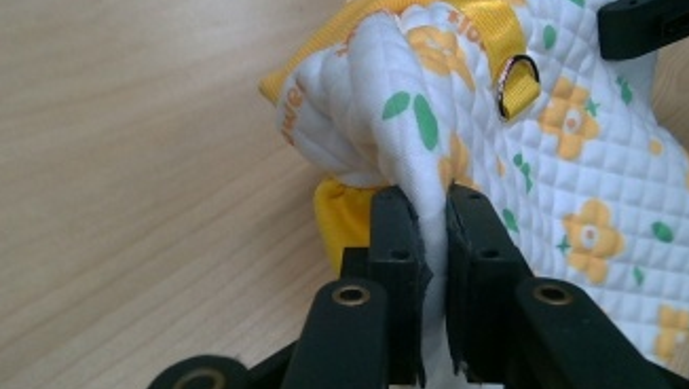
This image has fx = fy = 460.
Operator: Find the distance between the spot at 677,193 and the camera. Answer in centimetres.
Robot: 17.0 cm.
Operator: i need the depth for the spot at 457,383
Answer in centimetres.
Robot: 9.9 cm.
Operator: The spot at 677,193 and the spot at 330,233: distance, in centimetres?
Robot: 13.7 cm.
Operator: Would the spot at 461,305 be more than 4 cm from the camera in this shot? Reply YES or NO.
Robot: YES.
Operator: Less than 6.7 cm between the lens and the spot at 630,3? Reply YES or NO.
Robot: NO.
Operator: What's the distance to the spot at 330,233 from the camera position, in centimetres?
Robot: 16.6 cm.
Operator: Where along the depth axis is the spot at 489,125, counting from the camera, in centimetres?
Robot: 13.3 cm.
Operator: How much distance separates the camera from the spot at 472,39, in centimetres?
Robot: 13.3 cm.
